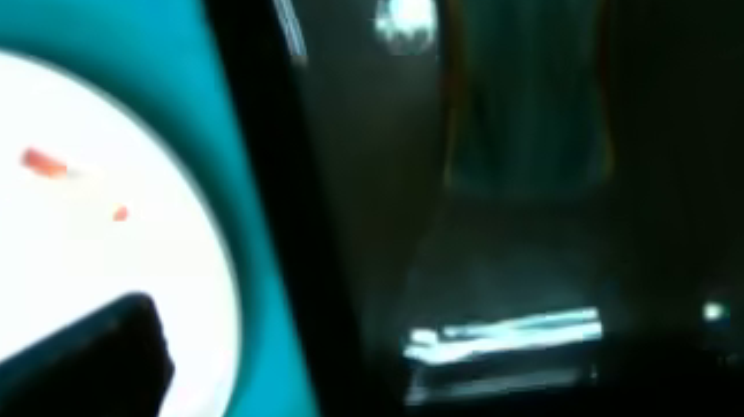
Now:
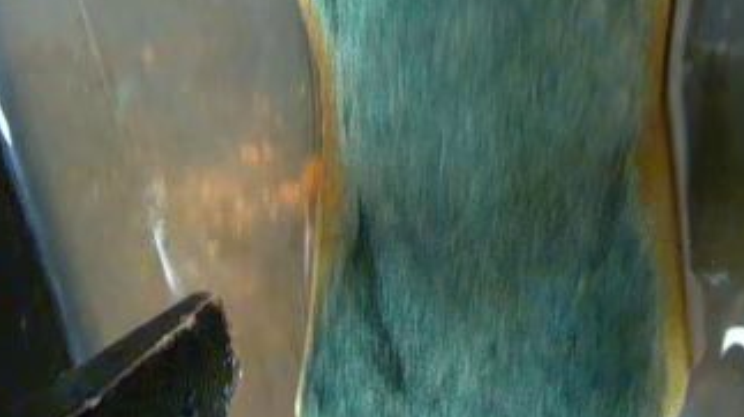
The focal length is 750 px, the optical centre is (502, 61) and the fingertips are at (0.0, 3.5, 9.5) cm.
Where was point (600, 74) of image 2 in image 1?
[578, 29]
